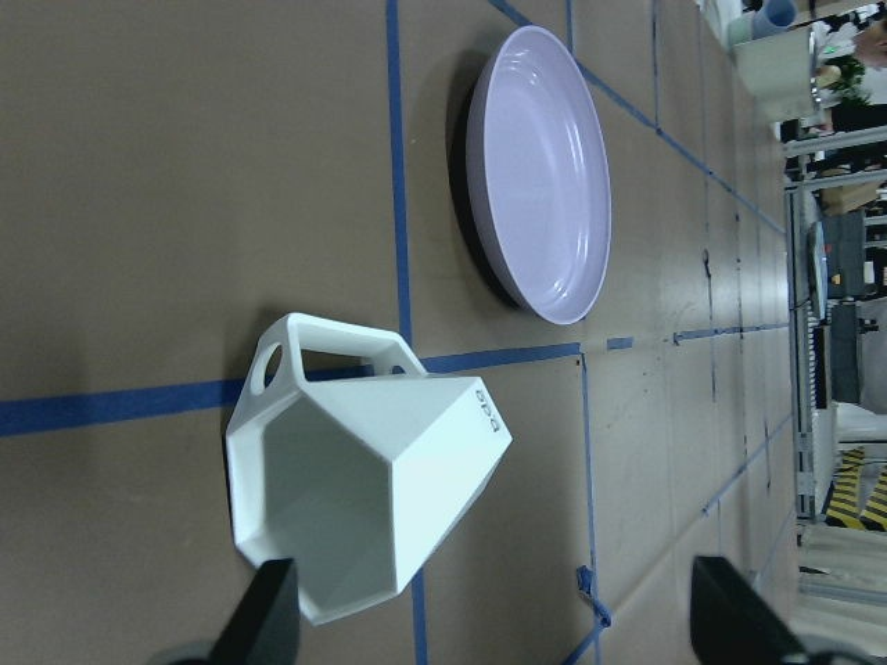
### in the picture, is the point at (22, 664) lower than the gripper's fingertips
Yep.

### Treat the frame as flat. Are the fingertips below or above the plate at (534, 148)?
The fingertips appear below the plate at (534, 148) in the frame.

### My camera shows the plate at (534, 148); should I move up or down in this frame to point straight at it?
Nudge it up.

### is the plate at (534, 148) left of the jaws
nope

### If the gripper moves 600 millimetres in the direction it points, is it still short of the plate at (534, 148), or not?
nope

